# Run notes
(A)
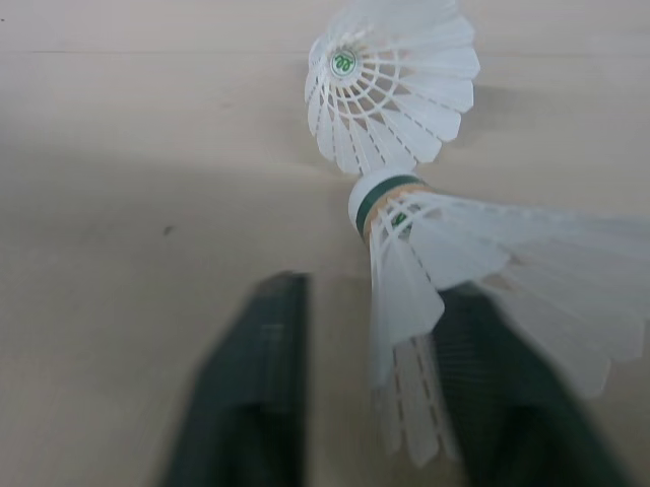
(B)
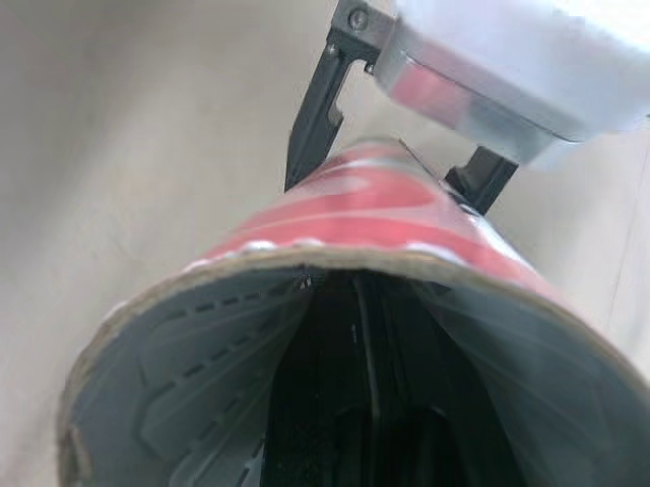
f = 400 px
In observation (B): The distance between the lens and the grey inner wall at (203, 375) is 6.2 cm.
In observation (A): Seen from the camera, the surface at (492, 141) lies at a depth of 14.6 cm.
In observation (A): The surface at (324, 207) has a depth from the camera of 13.7 cm.
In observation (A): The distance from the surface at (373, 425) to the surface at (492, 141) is 11.5 cm.
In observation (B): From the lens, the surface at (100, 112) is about 17.2 cm away.
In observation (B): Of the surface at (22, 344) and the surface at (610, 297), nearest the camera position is the surface at (22, 344).
